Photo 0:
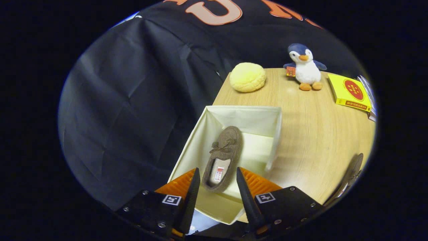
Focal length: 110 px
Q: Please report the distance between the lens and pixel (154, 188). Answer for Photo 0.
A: 55 cm
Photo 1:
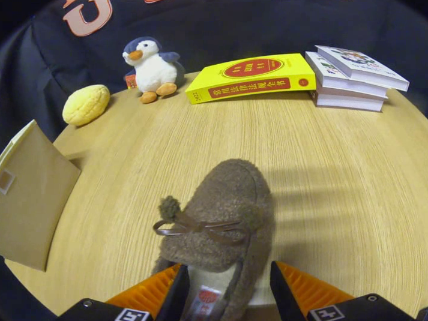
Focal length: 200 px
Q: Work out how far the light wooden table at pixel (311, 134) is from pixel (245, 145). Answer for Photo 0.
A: 23 cm
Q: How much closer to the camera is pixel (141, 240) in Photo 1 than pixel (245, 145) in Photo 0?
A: 11 cm
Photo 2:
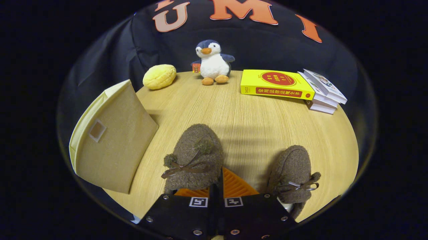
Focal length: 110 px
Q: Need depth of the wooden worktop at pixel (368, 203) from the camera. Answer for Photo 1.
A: 18 cm
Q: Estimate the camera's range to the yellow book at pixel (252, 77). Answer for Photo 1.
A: 35 cm
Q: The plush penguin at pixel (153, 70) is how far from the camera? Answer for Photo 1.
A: 45 cm
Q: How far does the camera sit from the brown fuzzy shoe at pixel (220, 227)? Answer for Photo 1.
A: 14 cm
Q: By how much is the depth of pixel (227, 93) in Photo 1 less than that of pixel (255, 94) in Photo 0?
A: 7 cm
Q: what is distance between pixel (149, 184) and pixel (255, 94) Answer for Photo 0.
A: 88 cm
